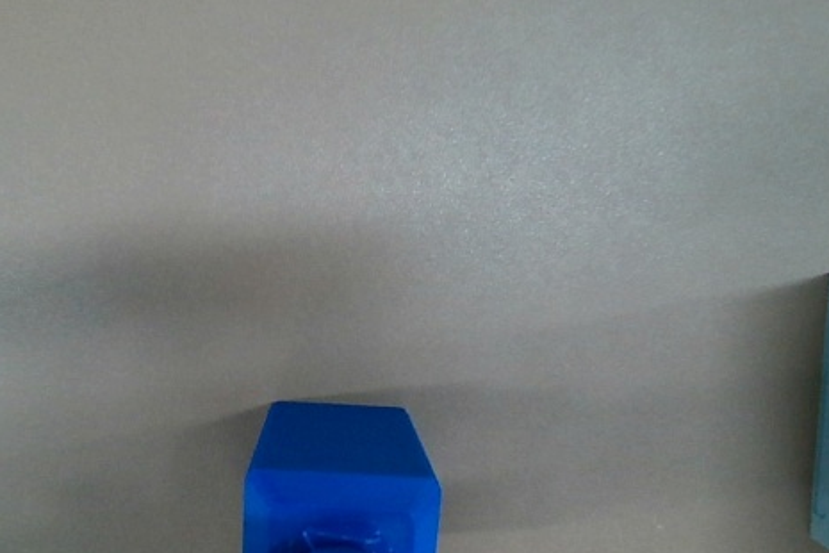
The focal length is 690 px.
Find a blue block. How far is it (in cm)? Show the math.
Location: (341, 486)
Edge pixels: (245, 524), (437, 532)
Span in pixels = √((437 - 245)² + (532 - 524)²) = 192 px
Physical span ≈ 4.4 cm
Distance from the camera = focal length × physical span / span in pixels = 690 × 4.4 / 192 = 15.8 cm
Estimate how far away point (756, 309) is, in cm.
22.0
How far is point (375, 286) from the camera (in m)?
0.219
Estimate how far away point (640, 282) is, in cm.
21.9
